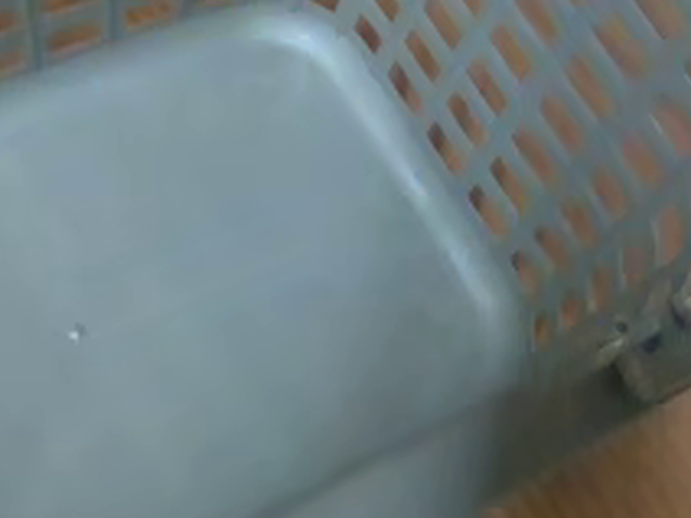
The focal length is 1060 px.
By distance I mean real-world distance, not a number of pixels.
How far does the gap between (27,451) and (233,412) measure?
8.8 cm

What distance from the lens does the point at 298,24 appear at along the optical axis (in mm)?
544

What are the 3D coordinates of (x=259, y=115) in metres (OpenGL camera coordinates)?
(-0.042, 0.068, -0.523)

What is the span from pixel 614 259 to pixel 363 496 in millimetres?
282

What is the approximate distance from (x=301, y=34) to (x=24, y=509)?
0.271 meters

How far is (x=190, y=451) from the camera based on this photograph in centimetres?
44.3

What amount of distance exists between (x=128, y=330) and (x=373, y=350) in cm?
11.0

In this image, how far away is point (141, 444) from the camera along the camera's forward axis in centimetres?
43.9

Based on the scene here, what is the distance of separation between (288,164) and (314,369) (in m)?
0.104

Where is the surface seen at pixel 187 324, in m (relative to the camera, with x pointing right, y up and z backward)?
(-0.070, -0.029, -0.467)

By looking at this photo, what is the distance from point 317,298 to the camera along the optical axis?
0.488 m

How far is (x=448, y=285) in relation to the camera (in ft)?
1.660

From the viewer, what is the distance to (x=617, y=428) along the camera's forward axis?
0.197 meters

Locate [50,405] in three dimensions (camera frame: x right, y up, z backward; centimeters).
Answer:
(-12.4, -6.2, -43.8)

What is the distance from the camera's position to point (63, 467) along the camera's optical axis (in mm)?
428

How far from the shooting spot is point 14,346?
44.5 cm

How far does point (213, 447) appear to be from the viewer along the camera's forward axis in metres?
0.446

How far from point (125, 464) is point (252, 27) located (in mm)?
231
